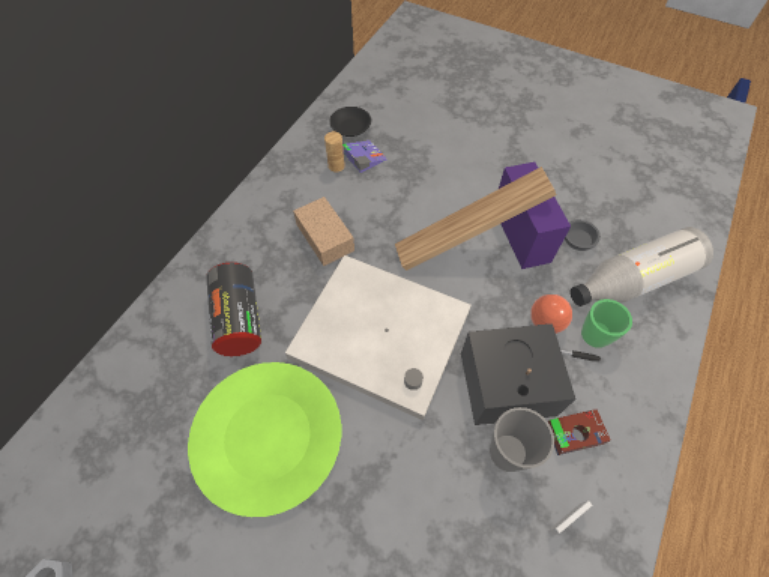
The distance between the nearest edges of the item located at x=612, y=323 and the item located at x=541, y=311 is 1.8 centimetres.
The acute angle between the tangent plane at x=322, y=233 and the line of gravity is 89 deg.
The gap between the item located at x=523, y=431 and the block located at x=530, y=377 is 0.6 centimetres.
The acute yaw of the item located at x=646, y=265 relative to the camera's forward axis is 66 deg.
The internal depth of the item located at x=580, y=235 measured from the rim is 1.4 centimetres.
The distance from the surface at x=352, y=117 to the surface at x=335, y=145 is 14.9 centimetres.
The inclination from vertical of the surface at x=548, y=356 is 90 deg.
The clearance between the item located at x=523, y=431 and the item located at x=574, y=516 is 6.7 centimetres.
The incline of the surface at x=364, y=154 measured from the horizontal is 19 deg.
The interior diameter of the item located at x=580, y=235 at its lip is 4.8 centimetres.
